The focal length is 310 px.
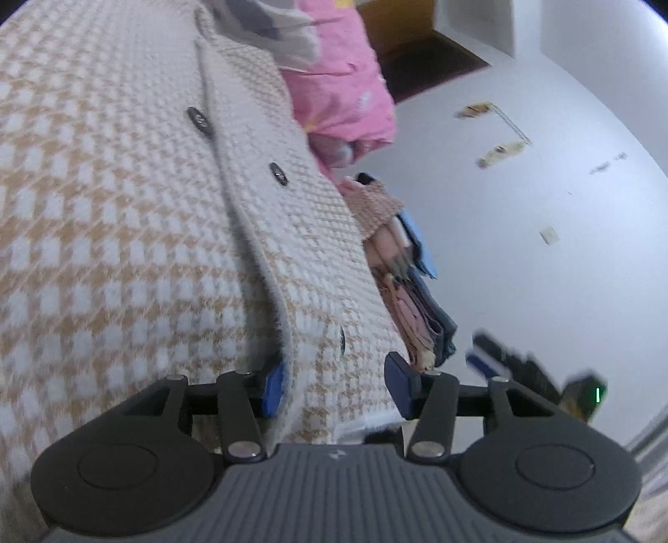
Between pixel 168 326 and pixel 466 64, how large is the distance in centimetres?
293.0

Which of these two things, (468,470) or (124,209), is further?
(124,209)

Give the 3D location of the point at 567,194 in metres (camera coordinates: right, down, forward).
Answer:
(1.399, -0.545, 1.440)

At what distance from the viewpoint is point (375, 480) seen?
0.05 meters

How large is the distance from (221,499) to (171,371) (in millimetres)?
60

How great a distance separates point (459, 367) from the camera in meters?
1.48

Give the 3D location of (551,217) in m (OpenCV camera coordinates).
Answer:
(1.244, -0.389, 1.457)

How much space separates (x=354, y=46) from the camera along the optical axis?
22.74 inches

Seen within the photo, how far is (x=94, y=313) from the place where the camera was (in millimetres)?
65

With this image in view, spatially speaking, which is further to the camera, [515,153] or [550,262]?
[515,153]

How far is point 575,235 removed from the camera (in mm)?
1377

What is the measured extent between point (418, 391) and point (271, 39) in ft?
1.87

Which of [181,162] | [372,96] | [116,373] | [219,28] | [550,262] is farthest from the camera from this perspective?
[550,262]

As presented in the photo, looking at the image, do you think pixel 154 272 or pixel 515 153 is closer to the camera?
pixel 154 272

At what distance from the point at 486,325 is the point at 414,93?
1.85m

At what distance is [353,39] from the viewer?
54.9cm

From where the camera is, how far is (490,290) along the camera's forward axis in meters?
1.51

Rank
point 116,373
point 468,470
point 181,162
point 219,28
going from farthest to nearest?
point 219,28
point 181,162
point 116,373
point 468,470

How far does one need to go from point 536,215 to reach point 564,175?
39.2 cm

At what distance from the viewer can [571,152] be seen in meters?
1.48

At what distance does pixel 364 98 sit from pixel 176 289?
875 millimetres

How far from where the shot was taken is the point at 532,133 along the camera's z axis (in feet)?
5.32

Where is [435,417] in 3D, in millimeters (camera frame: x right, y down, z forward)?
(26, 35, 73)
